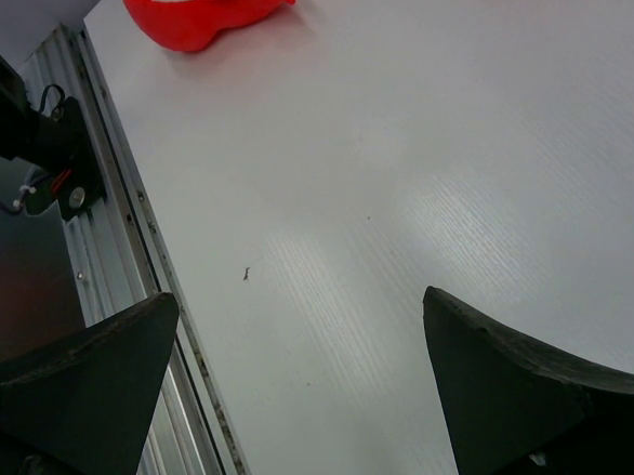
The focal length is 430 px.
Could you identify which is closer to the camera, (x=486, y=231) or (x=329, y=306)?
(x=486, y=231)

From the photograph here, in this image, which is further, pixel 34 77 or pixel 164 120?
pixel 34 77

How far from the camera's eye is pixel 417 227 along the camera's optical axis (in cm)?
33.0

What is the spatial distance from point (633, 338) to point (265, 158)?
322 millimetres

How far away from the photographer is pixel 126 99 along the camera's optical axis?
1.827 ft

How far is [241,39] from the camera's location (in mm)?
487

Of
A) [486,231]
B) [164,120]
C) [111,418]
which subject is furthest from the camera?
[164,120]

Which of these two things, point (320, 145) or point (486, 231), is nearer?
point (486, 231)

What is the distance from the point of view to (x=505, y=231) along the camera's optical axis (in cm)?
30.0

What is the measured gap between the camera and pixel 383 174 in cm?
35.6

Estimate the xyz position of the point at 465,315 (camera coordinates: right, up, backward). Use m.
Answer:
(0.039, -0.021, -0.113)

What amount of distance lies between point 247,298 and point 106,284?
193 millimetres

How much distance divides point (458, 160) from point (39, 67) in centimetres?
71.0

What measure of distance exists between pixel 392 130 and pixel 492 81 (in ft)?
0.281

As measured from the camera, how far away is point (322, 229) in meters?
0.367

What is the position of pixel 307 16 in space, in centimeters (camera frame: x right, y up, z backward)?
(-1.0, 23.2, -45.0)

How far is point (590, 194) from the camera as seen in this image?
28.3 centimetres

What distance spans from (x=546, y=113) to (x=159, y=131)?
0.406m

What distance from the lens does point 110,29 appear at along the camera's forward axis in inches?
24.74

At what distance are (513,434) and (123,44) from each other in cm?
67.8

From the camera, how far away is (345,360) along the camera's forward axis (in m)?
0.324

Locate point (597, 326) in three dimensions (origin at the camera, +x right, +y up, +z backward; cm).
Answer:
(17.2, -5.4, -26.0)

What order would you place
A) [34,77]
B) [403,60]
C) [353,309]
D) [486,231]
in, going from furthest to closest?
[34,77]
[403,60]
[353,309]
[486,231]
